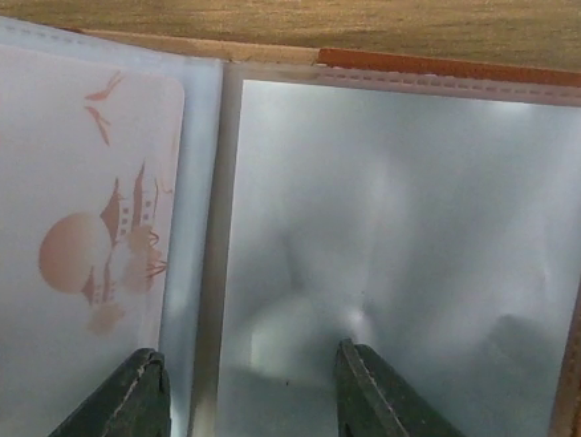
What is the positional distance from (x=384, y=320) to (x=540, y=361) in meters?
0.025

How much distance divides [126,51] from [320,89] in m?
0.033

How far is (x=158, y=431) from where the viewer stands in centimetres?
9.3

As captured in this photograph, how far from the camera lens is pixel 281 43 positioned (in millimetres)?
94

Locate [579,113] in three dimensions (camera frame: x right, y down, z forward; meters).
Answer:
(0.043, -0.016, 0.080)

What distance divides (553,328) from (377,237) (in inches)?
1.19

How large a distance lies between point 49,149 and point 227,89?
0.104ft

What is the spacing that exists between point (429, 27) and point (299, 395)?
70 mm

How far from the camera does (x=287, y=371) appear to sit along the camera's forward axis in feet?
0.316

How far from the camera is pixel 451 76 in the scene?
88 mm

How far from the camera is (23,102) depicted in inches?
2.75

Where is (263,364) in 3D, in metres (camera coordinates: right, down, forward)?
(-0.005, 0.027, 0.096)

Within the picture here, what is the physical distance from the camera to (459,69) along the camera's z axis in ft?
0.294

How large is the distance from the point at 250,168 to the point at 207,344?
3.4 cm

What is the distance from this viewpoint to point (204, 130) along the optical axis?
90 millimetres

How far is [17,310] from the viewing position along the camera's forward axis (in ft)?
0.239

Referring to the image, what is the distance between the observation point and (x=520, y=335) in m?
0.086

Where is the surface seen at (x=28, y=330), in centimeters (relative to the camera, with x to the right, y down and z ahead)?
(-3.9, 1.7, 7.5)
